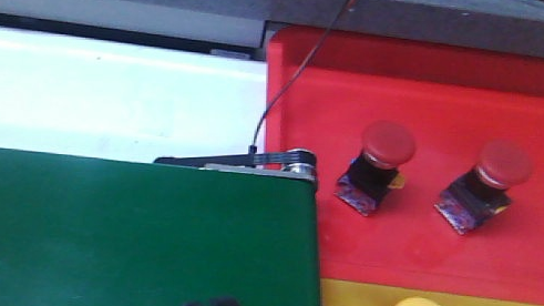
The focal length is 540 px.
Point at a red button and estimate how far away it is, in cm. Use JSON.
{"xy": [388, 141], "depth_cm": 38.5}
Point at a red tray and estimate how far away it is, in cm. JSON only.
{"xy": [459, 97], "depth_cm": 52.0}
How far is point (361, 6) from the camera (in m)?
0.455
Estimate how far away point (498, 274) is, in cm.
41.9
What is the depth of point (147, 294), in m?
0.322
